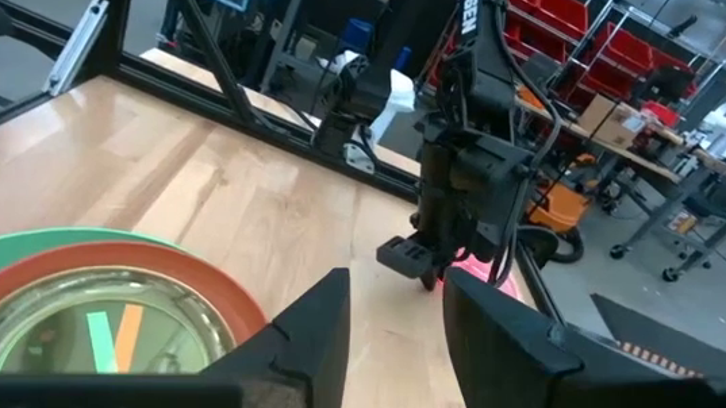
Comparing the point at (638, 156) and the point at (284, 23), the smaller distance from the camera belongs to the point at (284, 23).
The range offset of the point at (603, 177) beyond the point at (231, 337) is three hundred nine centimetres.
Taking depth into account, the point at (284, 23) and the point at (621, 181) are three hundred forty centimetres apart.
The z-distance from the camera to the point at (691, 324) is three hundred thirteen centimetres.
Measured from the camera, the point at (321, 46) is two hundred ninety-eight centimetres away.
Measured point to point, the point at (231, 337) and the point at (321, 46) are two hundred ninety centimetres apart.
